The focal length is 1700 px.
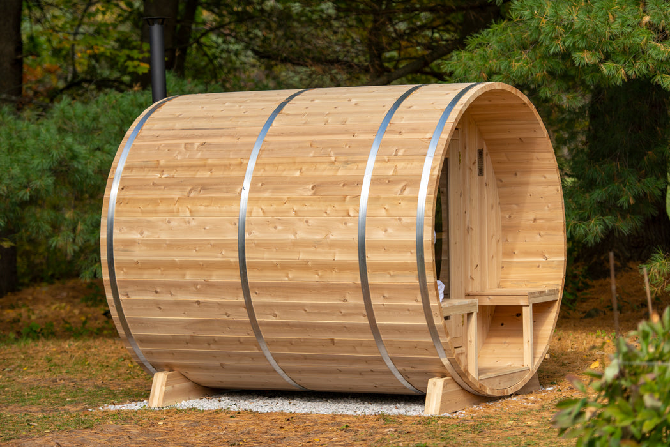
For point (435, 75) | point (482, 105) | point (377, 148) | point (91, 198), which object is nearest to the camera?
point (377, 148)

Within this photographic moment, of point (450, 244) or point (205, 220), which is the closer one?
point (205, 220)

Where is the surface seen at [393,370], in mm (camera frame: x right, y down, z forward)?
(442, 1106, 12745)

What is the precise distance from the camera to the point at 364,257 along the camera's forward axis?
11.8 metres

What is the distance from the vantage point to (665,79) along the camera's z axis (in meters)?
16.1

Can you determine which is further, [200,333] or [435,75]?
[435,75]

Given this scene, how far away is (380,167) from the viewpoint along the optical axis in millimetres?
12022

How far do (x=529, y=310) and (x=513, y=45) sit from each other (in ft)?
13.4

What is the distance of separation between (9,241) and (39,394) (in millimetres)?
3773

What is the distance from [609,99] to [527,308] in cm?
661

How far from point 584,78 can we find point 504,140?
6.56 ft

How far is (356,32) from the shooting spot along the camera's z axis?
25.6 meters

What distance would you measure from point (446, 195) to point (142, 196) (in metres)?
3.13

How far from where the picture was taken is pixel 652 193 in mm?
19176

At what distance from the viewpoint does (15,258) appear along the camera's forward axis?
1169 inches

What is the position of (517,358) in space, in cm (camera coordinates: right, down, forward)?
(169, 125, 1566)

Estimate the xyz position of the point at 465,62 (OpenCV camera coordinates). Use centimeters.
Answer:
(140, -172, 1810)

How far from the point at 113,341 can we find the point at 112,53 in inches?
246

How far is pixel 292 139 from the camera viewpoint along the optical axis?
12.9 metres

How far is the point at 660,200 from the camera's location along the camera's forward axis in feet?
65.0

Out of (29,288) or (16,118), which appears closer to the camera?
(16,118)

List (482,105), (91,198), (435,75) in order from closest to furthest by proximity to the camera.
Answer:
1. (482,105)
2. (91,198)
3. (435,75)

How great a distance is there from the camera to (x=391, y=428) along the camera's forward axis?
40.1ft
